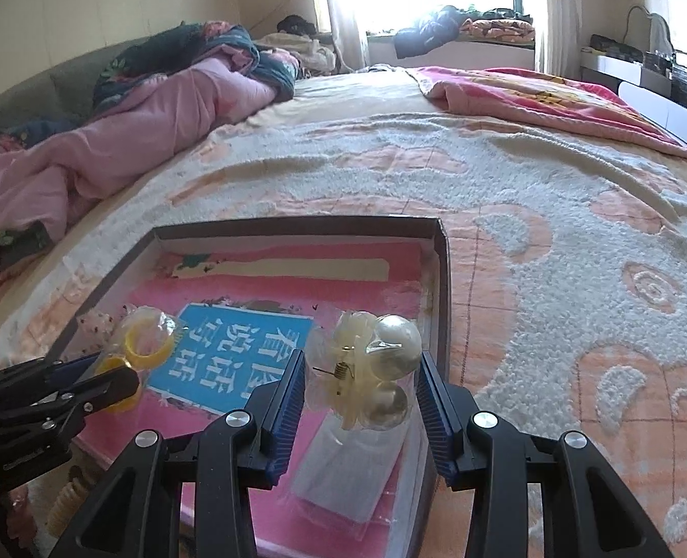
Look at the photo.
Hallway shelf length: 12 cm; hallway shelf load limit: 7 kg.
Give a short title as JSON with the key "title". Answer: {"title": "Robot Gripper at Work on a Bed"}
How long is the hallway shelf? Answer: The hallway shelf is 12 cm long.
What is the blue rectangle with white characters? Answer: It is a printed label or panel in the pink box.
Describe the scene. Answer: A black gripper holds a small cream-coloured item with shiny pearl-like balls above a shallow box on a bed. The box has a pink interior with a blue label printed with white characters, and part of a second gripper is visible at the left near a clear packet with yellow rings. Rumpled bedding lies around the bed, with a bright window in the background.
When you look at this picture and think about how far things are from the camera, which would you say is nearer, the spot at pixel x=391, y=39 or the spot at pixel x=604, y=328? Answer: the spot at pixel x=604, y=328
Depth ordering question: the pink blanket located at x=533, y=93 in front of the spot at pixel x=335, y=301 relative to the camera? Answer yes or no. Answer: no
